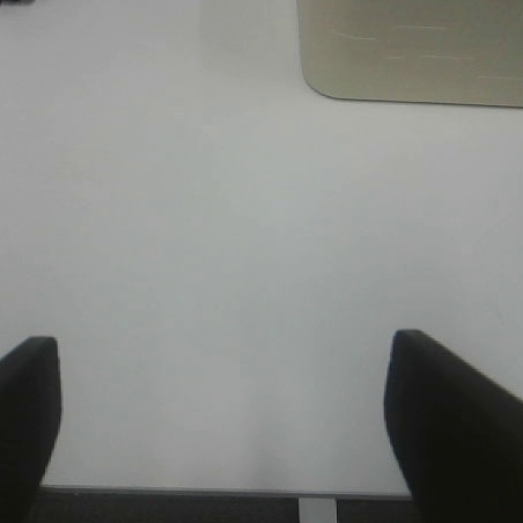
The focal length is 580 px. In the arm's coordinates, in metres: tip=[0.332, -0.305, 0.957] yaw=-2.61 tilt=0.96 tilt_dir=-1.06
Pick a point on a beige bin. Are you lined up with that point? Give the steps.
Beige bin: pixel (473, 36)
Where the gripper would land, going straight down: below the image
Error right in the image ≈ 0.191 m
Error up in the image ≈ 0.302 m
Image right, in the arm's axes = (cos(yaw), sin(yaw)) = (cos(-2.61), sin(-2.61)) = (-0.862, -0.507)
Image up, in the arm's axes = (-sin(yaw), cos(yaw)) = (0.507, -0.862)
Move = error right × image right + error up × image up = 0.191 × (-0.862, -0.507) + 0.302 × (0.507, -0.862) = (-0.012, -0.357) m
Target = tip + move = (0.332, -0.305) + (-0.012, -0.357) = (0.320, -0.662) m
Length of the move = √((-0.012)² + (-0.357)²) = 0.357 m
Lined up (within 0.02 m)? 0.357 ≥ 0.02, so no
